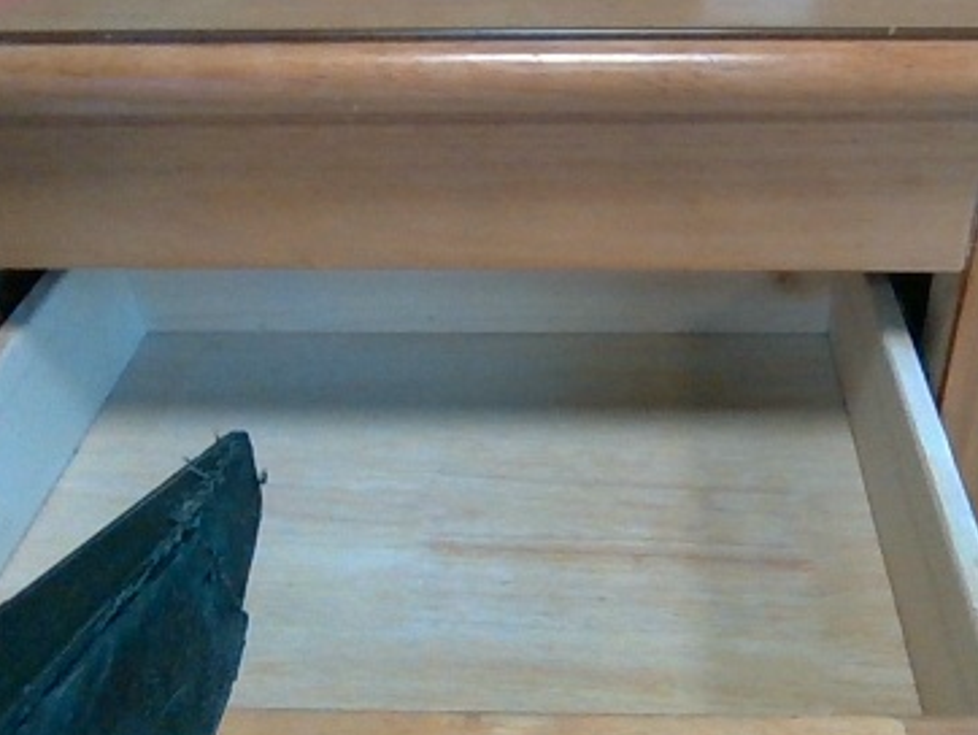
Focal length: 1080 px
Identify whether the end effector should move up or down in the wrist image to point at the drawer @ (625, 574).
down
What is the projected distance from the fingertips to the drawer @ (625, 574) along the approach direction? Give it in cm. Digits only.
20.4
